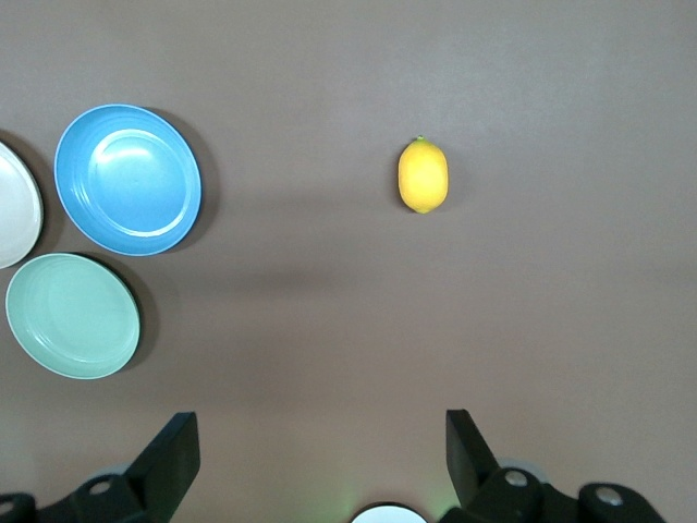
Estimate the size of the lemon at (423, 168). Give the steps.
True size ≈ 9.1 cm
Endpoints: (423, 136), (423, 213)
Size in the image = 213 − 136 = 77 px
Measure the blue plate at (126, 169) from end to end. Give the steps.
True size ≈ 19.8 cm
Endpoints: (127, 105), (127, 254)
Size in the image = 254 − 105 = 149 px
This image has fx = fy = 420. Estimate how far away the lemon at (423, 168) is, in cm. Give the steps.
Depth = focal length × true size ÷ size in the image = 420 × 9.1 ÷ 77 = 49.6 cm
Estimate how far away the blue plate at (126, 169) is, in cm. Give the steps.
Depth = focal length × true size ÷ size in the image = 420 × 19.8 ÷ 149 = 55.8 cm
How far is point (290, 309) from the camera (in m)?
0.608
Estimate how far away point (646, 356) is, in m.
0.587
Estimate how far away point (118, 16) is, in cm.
52.1
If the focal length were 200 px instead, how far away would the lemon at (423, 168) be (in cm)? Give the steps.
Depth = focal length × true size ÷ size in the image = 200 × 9.1 ÷ 77 = 23.6 cm
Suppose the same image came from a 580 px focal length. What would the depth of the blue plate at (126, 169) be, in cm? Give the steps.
Depth = focal length × true size ÷ size in the image = 580 × 19.8 ÷ 149 = 77.1 cm
